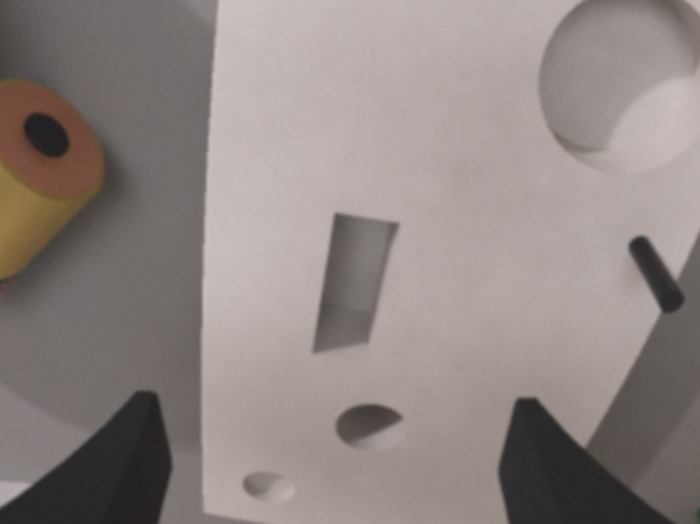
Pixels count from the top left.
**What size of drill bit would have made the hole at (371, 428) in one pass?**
18 millimetres

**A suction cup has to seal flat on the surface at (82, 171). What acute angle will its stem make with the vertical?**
90 deg

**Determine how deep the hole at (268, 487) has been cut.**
4 millimetres

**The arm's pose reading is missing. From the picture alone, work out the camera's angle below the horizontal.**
57 deg

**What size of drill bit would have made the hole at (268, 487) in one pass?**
15 millimetres

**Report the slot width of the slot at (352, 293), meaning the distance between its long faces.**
13 millimetres

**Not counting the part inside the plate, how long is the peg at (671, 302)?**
19 millimetres

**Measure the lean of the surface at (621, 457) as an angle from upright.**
90 deg

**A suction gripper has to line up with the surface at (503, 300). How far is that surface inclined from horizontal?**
0 deg

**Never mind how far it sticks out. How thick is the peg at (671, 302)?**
5 millimetres

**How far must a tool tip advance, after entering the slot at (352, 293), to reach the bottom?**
19 millimetres

